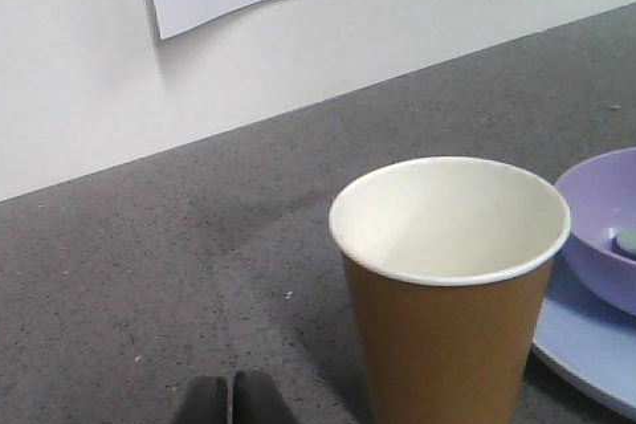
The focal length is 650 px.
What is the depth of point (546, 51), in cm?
65.8
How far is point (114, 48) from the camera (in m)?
0.572
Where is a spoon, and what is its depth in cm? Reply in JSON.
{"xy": [630, 241], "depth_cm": 37.9}
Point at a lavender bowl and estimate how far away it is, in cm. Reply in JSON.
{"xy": [612, 191], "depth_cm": 39.3}
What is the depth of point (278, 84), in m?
0.644
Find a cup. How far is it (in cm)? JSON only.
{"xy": [449, 241], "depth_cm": 29.6}
